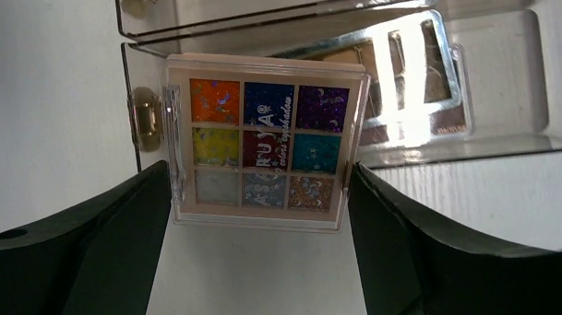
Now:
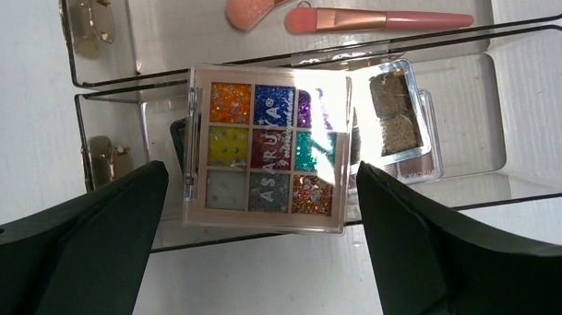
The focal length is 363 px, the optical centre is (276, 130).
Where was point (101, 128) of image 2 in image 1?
[145, 76]
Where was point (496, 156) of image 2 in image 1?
[536, 117]
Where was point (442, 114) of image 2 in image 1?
[478, 73]
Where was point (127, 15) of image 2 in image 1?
out of view
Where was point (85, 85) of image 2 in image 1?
[129, 35]
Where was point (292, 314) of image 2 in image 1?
[320, 268]
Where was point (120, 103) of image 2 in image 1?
[161, 58]
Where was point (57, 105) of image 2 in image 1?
[110, 65]
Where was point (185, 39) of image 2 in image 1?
[224, 1]
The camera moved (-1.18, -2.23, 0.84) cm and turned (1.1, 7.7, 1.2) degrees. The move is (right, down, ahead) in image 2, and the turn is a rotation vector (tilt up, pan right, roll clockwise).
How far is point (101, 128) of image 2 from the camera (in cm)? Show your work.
In image 1: (145, 76)
Lens distortion: small
Corrected for the turn = (145, 76) rotated by (-1.1, -7.7, -1.2) degrees = (86, 83)
Parallax in y = 83 - 128 = -45 px
Pixels from centre = 83 - 130 = -47 px
Depth = (focal length * move down - pixels from centre * move ahead) / parallax = (363 * (-2.23) - (-47) * 0.84) / (-45) = (-809.49 - (-39.48)) / (-45) = -770.01 / (-45) = 17.1 cm
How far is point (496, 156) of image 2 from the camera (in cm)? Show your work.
In image 1: (536, 117)
Lens distortion: small
Corrected for the turn = (536, 117) rotated by (-1.1, -7.7, -1.2) degrees = (468, 120)
Parallax in y = 120 - 156 = -36 px
Pixels from centre = 120 - 130 = -10 px
Depth = (focal length * move down - pixels from centre * move ahead) / parallax = (363 * (-2.23) - (-10) * 0.84) / (-36) = (-809.49 - (-8.4)) / (-36) = -801.09 / (-36) = 22.3 cm
